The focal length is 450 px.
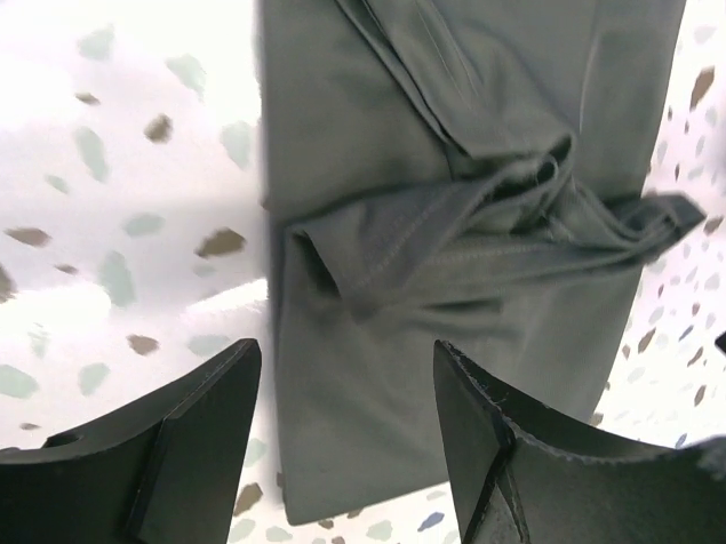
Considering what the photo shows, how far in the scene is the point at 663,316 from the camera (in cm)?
31.6

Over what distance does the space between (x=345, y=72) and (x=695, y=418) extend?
0.42 meters

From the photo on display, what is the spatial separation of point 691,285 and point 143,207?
1.169 ft

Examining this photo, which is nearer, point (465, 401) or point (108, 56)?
point (465, 401)

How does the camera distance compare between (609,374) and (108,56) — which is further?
(609,374)

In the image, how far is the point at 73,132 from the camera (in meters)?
0.15

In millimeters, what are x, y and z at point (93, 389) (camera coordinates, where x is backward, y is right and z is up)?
(-179, -109, -47)

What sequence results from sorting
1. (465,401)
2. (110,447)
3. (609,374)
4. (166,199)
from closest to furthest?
(110,447) → (465,401) → (166,199) → (609,374)

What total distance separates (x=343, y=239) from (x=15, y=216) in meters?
0.11

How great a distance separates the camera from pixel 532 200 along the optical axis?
0.19 m

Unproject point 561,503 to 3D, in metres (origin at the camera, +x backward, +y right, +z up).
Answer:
(-0.054, 0.024, -0.028)

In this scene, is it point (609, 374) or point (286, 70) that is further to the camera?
point (609, 374)

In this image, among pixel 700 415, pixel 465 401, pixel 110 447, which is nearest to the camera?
pixel 110 447

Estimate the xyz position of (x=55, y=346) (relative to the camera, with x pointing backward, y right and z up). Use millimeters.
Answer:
(-169, -117, -28)

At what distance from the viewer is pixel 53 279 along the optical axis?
6.38 inches

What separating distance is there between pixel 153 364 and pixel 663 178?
302mm

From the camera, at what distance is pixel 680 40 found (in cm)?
24.1

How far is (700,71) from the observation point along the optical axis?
254mm

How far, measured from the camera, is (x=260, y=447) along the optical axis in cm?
21.8

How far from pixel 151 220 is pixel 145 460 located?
0.388 ft

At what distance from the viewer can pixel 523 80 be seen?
0.594ft

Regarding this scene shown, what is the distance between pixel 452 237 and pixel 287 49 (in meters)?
0.09

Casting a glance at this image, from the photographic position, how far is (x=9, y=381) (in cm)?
16.7
